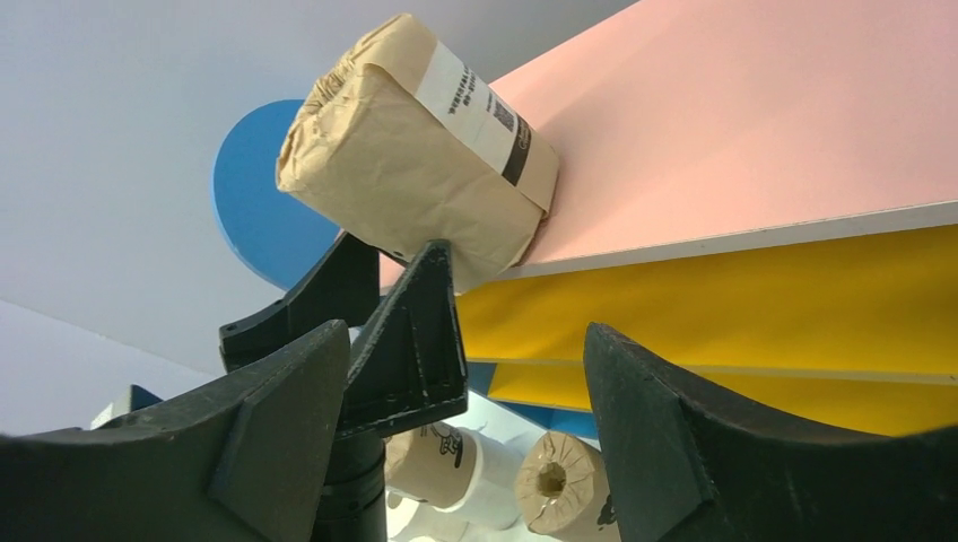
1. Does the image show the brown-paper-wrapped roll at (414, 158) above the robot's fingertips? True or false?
True.
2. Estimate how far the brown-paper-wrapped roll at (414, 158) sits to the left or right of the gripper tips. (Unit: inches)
Probably 1.0 in left.
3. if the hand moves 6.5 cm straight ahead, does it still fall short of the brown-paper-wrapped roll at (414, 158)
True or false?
True.
